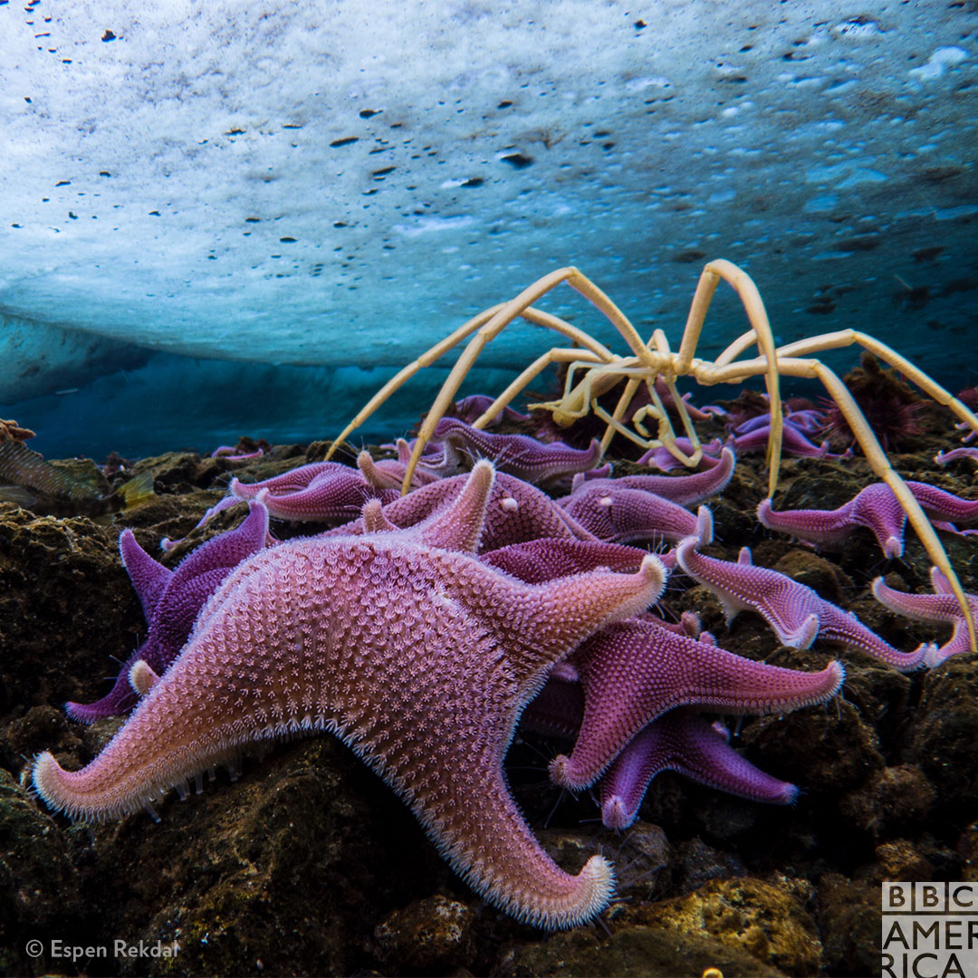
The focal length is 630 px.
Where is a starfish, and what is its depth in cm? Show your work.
Pixel: (380, 686)
Opposite edges: (38, 760), (659, 589)
Apparent size = √((659 − 38)² + (760 − 589)²) = 644 px
Actual size ≈ 12.5 cm
Distance from the camera = focal length × actual size ÷ apparent size = 630 × 12.5 ÷ 644 = 12.2 cm
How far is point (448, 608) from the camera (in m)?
0.13
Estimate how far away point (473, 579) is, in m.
0.14
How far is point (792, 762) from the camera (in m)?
0.15
